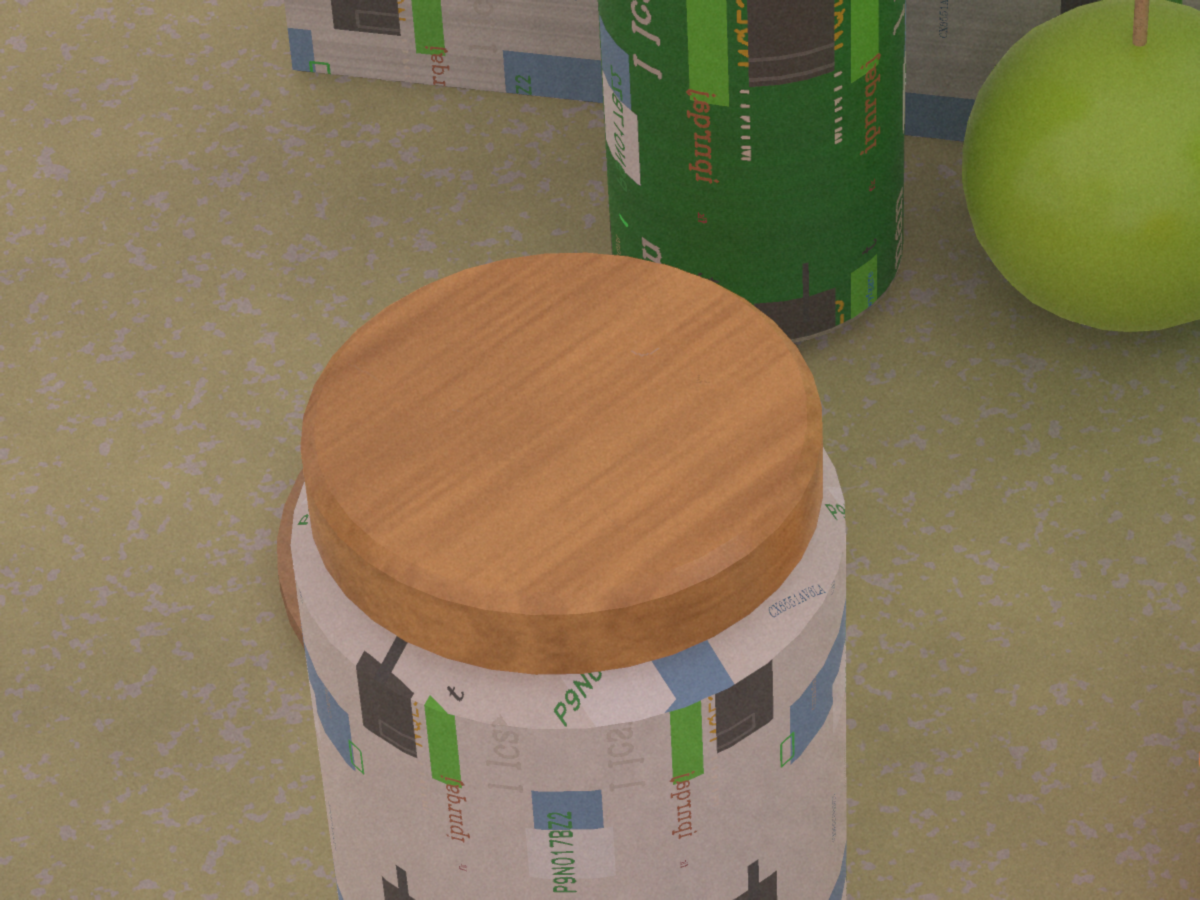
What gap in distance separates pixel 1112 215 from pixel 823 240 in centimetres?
5.1

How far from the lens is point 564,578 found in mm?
512

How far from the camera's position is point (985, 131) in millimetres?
707

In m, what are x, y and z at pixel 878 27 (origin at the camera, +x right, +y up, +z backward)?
(0.047, 0.071, -0.687)

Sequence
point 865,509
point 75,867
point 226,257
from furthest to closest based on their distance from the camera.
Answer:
point 226,257 → point 865,509 → point 75,867

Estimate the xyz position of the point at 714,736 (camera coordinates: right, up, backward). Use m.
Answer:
(0.015, -0.037, -0.530)

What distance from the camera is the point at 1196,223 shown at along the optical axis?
27.26 inches

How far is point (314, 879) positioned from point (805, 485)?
153 millimetres

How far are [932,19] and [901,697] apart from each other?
0.477ft

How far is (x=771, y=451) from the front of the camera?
52.7 cm

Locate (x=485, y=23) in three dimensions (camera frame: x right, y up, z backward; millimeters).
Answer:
(-22, 81, -773)

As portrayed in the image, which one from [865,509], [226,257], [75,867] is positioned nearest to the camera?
[75,867]

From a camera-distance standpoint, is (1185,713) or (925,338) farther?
(925,338)

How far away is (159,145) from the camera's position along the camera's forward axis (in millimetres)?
778

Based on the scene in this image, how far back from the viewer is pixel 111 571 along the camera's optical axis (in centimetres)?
69.6

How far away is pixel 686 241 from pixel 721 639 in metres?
0.195

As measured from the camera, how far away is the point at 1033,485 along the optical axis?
0.701 m

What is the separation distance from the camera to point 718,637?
0.525 meters

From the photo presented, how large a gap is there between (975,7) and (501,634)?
0.871 ft

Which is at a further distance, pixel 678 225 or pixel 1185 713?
pixel 678 225

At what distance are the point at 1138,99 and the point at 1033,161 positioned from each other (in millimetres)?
21

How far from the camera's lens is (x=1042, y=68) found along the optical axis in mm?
702
